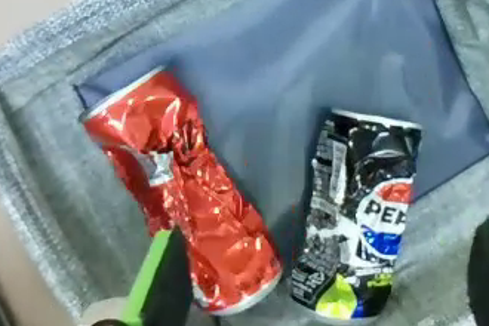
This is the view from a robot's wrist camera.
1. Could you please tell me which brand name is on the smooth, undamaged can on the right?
The can on the right is actually dented and crumpled, and the visible part of its logo reads "PEP", which suggests Pepsi.
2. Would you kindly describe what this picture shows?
Two crushed drink cans, one red and one mostly black, lie on a bluish surface surrounded by grey fabric, with dark and bright green gripper parts at the edge.
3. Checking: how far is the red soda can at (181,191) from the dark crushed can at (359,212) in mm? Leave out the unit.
90
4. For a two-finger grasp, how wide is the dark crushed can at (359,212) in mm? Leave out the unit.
53
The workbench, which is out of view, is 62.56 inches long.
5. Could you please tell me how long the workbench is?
The workbench is 62.56 inches long.
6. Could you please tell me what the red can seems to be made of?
Thin metal, likely aluminium
